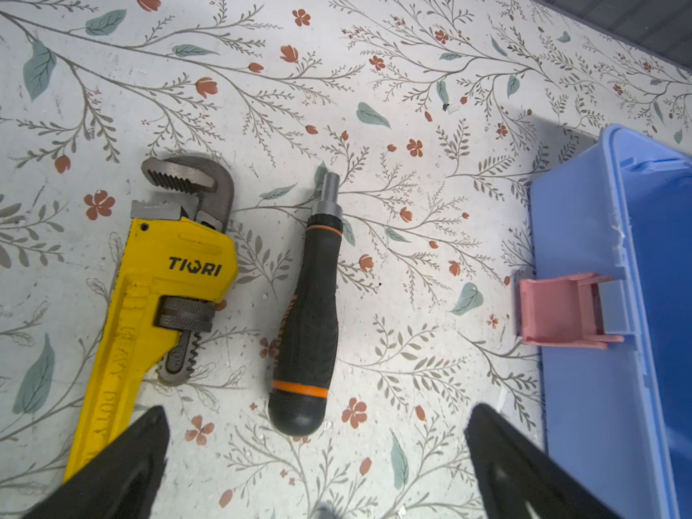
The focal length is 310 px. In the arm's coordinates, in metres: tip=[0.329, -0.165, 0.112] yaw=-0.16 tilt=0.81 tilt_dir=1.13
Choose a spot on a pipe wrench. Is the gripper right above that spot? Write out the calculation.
Pipe wrench: pixel (177, 271)
Going straight down, the gripper lands at: (277, 394)
Offset right in the image ≈ -0.056 m
Offset up in the image ≈ 0.059 m
Image right, in the arm's axes = (cos(yaw), sin(yaw)) = (cos(-0.16), sin(-0.16)) = (0.987, -0.159)
Image up, in the arm's axes = (-sin(yaw), cos(yaw)) = (0.159, 0.987)
Move = offset right × image right + offset up × image up = -0.056 × (0.987, -0.159) + 0.059 × (0.159, 0.987) = (-0.046, 0.067) m
New position = tip + move = (0.329, -0.165) + (-0.046, 0.067) = (0.283, -0.098) m
Distance to move = √((-0.046)² + 0.067²) = 0.081 m
Lined up (within 0.02 m)? 0.081 ≥ 0.02, so no
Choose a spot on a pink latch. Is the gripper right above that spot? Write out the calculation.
Pink latch: pixel (560, 305)
Going straight down, the gripper lands at: (277, 394)
Offset right in the image ≈ 0.204 m
Offset up in the image ≈ 0.048 m
Image right, in the arm's axes = (cos(yaw), sin(yaw)) = (cos(-0.16), sin(-0.16)) = (0.987, -0.159)
Image up, in the arm's axes = (-sin(yaw), cos(yaw)) = (0.159, 0.987)
Move = offset right × image right + offset up × image up = 0.204 × (0.987, -0.159) + 0.048 × (0.159, 0.987) = (0.209, 0.015) m
New position = tip + move = (0.329, -0.165) + (0.209, 0.015) = (0.538, -0.150) m
Distance to move = √(0.209² + 0.015²) = 0.210 m
Lined up (within 0.02 m)? 0.210 ≥ 0.02, so no
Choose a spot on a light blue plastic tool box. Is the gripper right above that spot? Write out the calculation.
Light blue plastic tool box: pixel (642, 215)
Going straight down, the gripper lands at: (277, 394)
Offset right in the image ≈ 0.368 m
Offset up in the image ≈ 0.140 m
Image right, in the arm's axes = (cos(yaw), sin(yaw)) = (cos(-0.16), sin(-0.16)) = (0.987, -0.159)
Image up, in the arm's axes = (-sin(yaw), cos(yaw)) = (0.159, 0.987)
Move = offset right × image right + offset up × image up = 0.368 × (0.987, -0.159) + 0.140 × (0.159, 0.987) = (0.385, 0.080) m
New position = tip + move = (0.329, -0.165) + (0.385, 0.080) = (0.714, -0.085) m
Distance to move = √(0.385² + 0.080²) = 0.393 m
Lined up (within 0.02 m)? 0.393 ≥ 0.02, so no
